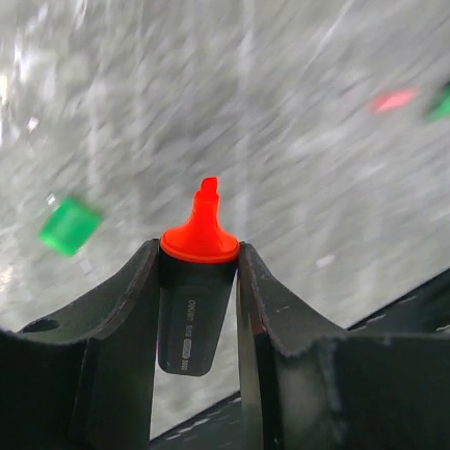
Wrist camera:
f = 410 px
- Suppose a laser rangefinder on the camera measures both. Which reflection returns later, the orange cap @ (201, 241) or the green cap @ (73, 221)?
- the green cap
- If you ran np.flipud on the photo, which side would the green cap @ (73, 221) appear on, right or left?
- left
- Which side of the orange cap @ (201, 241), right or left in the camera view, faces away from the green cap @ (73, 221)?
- right
